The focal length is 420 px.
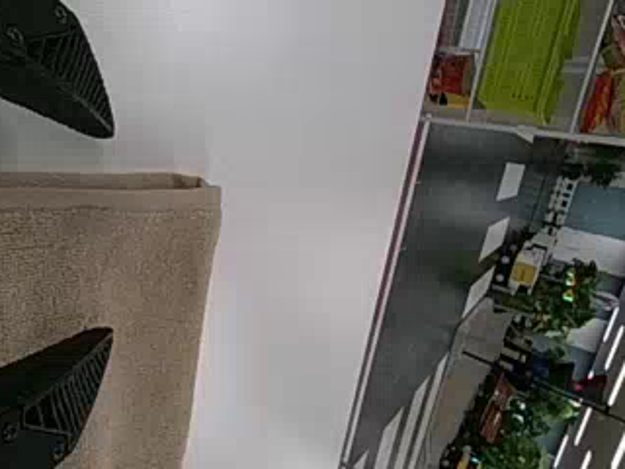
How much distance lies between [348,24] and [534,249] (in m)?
9.34

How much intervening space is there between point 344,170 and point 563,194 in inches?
582.30

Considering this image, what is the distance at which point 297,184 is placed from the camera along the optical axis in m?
0.38

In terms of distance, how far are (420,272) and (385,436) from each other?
1.99 m

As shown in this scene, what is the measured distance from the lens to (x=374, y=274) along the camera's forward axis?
0.58 metres

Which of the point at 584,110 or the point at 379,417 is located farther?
the point at 379,417

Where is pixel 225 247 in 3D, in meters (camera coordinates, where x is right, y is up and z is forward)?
(-0.067, -0.010, 0.322)

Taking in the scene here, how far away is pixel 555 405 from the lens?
10.94 m

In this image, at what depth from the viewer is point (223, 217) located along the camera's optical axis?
12.48 inches

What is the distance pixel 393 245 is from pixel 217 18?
3.02m

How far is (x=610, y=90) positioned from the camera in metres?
1.16

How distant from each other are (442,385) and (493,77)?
6308 millimetres

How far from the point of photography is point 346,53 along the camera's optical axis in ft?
1.24

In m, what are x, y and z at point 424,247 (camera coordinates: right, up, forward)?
(1.004, -0.115, 3.925)

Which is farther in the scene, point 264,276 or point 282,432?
point 282,432

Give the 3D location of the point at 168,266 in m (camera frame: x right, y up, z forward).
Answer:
(-0.096, -0.022, 0.275)

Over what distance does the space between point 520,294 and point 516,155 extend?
10.470ft

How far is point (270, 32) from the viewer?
295 millimetres

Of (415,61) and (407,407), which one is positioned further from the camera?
(407,407)

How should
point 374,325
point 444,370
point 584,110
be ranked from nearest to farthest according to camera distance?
point 584,110, point 374,325, point 444,370

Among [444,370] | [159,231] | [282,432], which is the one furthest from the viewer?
[444,370]

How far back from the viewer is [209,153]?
0.942 ft

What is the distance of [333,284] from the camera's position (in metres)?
0.49
